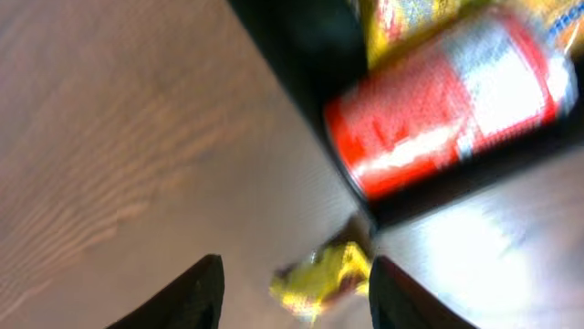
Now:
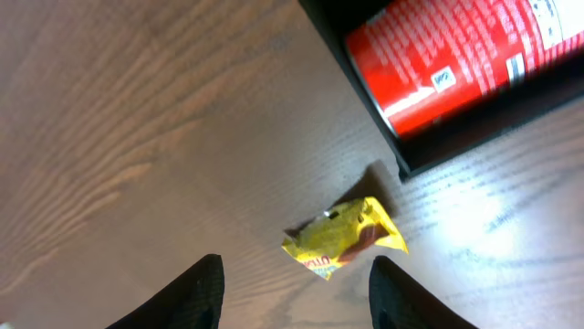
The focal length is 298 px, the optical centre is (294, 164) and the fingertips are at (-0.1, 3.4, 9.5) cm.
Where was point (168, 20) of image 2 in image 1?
[174, 78]
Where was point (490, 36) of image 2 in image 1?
[439, 121]
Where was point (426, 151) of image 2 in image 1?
[391, 212]
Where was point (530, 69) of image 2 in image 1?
[476, 151]
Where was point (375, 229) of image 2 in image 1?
[355, 275]
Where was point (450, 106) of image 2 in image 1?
[411, 175]
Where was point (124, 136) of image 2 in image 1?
[128, 176]
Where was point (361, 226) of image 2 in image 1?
[342, 271]
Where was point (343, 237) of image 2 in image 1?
[325, 281]
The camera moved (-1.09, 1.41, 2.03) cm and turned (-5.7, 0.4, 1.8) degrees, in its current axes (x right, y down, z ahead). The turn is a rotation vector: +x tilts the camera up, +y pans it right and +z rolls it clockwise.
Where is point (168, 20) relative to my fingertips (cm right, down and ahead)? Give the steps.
Same point in image 1: (174, 78)
Lens distortion: small
Corrected for the turn = (174, 78) rotated by (5.7, -0.4, -1.8) degrees = (164, 49)
Parallax in y = 49 - 20 = 29 px
Pixels from centre = 49 - 164 = -115 px
Depth = (focal length · move down - pixels from centre · move ahead) / parallax = (298 · 1.41 - (-115) · 2.03) / 29 = (420.18 - (-233.45)) / 29 = 653.63 / 29 = 22.5 cm
Right of the camera ≈ -9.6 cm
Down from the camera ≈ -11.0 cm
From the fingertips = (right, down, depth) - fingertips = (-9.6, -11.0, 22.5) - (-0.1, 3.4, 9.5) = (-9.5, -14.4, 13.0) cm
Between the fingers? no
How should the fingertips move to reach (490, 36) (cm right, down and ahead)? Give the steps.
Same point in image 1: (439, 121)
Lens distortion: small
Corrected for the turn = (439, 121) rotated by (5.7, -0.4, -1.8) degrees = (437, 86)
Parallax in x = 437 - 490 = -53 px
Pixels from centre = 437 - 294 = 143 px
Depth = (focal length · move right - pixels from centre · move ahead) / parallax = (298 · (-1.09) - 143 · 2.03) / (-53) = (-324.82 - 290.29) / (-53) = -615.11 / (-53) = 11.6 cm
Right of the camera ≈ 7.8 cm
Down from the camera ≈ -5.1 cm
From the fingertips = (right, down, depth) - fingertips = (7.8, -5.1, 11.6) - (-0.1, 3.4, 9.5) = (7.9, -8.5, 2.1) cm
Between the fingers? no
